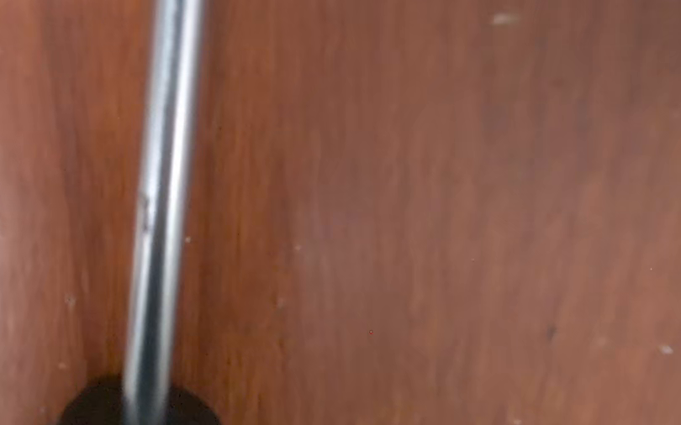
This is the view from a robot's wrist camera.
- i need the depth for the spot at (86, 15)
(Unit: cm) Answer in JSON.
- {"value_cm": 6.0}
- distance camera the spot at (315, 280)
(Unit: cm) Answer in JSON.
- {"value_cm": 8.2}
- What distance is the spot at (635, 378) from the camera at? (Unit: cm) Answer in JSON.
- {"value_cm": 10.6}
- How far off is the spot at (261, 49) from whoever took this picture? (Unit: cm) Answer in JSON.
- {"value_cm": 6.8}
